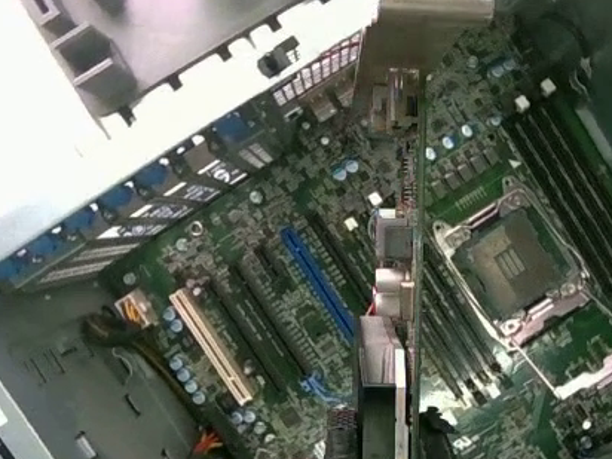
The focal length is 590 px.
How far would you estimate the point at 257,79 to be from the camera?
0.803 ft

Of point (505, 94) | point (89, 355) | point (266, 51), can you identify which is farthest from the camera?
point (505, 94)

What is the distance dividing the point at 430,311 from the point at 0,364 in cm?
25.0

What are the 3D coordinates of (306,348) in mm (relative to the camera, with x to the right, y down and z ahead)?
(1, 80, 393)

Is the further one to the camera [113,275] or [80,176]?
[113,275]

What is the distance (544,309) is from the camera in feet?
1.240

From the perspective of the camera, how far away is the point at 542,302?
14.94 inches

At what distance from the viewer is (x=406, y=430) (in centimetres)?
13.0

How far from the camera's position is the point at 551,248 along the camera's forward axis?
0.382m

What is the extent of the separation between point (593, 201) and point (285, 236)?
0.208 m

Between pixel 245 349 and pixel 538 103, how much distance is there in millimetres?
255

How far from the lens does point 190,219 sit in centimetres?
40.0

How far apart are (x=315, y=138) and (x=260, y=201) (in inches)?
2.18

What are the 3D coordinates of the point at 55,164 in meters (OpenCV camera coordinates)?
(-0.173, -0.045, 0.422)

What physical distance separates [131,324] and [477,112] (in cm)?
25.9

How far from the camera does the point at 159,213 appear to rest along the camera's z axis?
13.35 inches

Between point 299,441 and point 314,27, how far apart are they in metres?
0.273

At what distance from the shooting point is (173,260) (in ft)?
1.310

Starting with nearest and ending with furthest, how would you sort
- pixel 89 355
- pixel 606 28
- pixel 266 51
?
pixel 266 51 < pixel 606 28 < pixel 89 355

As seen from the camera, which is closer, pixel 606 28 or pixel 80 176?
pixel 80 176

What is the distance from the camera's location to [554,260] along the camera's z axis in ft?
1.252

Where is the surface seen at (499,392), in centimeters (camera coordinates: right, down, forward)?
(13.2, 11.1, 38.4)

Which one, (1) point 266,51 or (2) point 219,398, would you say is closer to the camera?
(1) point 266,51
